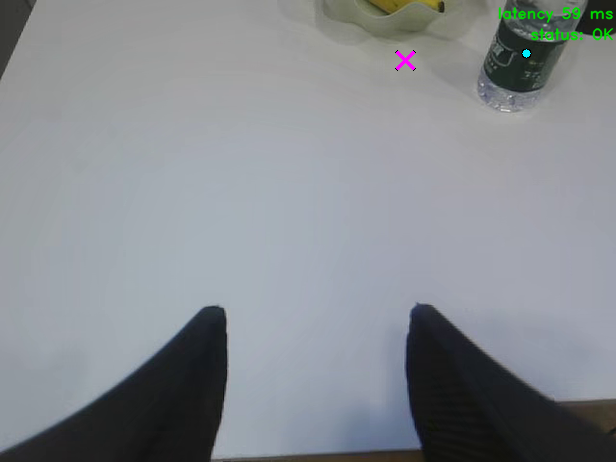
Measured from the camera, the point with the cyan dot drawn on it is 40 cm away.
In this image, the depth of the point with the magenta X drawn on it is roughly 50 cm.
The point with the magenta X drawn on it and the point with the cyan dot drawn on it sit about 13 cm from each other.
